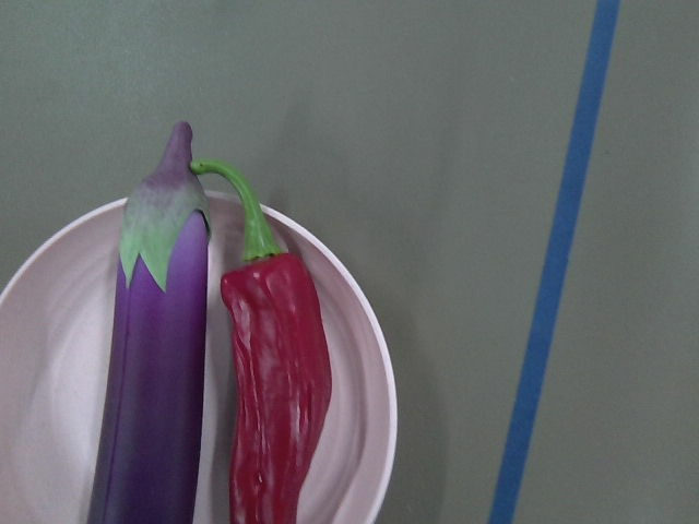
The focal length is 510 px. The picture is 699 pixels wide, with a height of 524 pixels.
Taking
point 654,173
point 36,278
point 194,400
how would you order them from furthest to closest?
1. point 654,173
2. point 36,278
3. point 194,400

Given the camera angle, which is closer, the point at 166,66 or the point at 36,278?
the point at 36,278

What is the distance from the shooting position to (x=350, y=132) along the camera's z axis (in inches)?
11.28

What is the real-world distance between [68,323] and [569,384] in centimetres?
26.9

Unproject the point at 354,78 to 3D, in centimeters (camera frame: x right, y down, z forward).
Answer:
(0.3, -10.6, 29.0)

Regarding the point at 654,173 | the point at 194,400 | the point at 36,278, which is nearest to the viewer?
the point at 194,400

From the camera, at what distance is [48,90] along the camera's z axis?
0.988ft

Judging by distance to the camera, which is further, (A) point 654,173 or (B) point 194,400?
(A) point 654,173

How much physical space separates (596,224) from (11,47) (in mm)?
360

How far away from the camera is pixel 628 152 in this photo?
27.9 centimetres

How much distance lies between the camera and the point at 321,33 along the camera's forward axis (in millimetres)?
293

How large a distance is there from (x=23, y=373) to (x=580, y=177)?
0.312 m

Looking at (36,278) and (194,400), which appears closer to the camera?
(194,400)

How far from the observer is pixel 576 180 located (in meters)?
0.279

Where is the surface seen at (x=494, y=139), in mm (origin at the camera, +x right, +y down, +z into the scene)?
(81, -70, 283)

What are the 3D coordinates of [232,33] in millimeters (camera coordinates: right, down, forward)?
(-69, -135, 296)

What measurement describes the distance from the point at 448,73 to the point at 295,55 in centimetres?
8.8

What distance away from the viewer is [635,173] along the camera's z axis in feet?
0.912

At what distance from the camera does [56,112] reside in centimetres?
29.9

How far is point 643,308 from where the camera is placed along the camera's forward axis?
0.272 m

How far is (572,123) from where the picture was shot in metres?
0.282

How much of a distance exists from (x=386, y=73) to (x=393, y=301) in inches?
5.12

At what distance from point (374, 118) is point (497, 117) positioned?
69 millimetres
